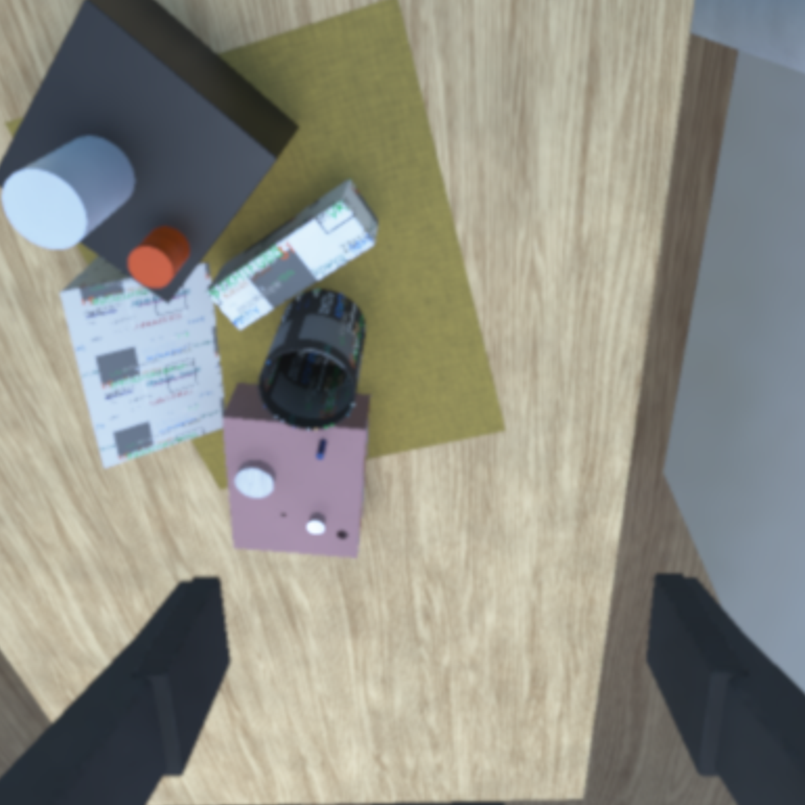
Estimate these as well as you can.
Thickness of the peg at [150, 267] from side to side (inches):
0.9 inches
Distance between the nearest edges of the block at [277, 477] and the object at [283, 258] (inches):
2.7 inches
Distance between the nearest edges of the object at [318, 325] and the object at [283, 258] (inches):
0.5 inches
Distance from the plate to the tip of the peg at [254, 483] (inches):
0.4 inches
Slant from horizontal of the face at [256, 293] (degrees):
0 deg
